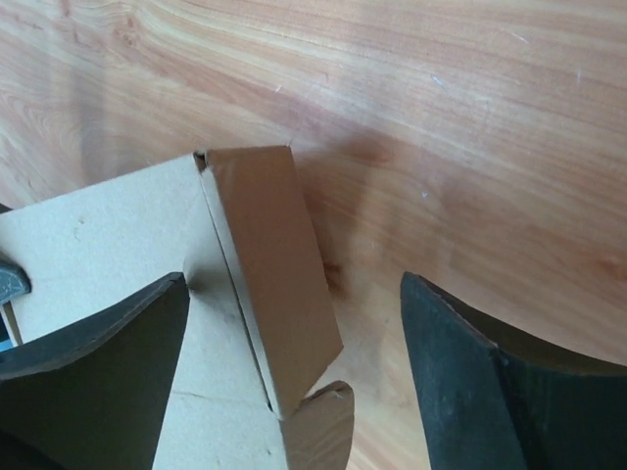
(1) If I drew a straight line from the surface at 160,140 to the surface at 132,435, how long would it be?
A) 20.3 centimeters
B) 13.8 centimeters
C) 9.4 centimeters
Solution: A
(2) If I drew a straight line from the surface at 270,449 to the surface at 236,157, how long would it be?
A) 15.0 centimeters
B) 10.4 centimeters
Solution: B
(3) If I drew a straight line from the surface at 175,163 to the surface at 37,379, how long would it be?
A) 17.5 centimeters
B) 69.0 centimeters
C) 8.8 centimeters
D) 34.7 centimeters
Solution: C
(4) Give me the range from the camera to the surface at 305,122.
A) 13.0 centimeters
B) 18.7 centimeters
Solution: B
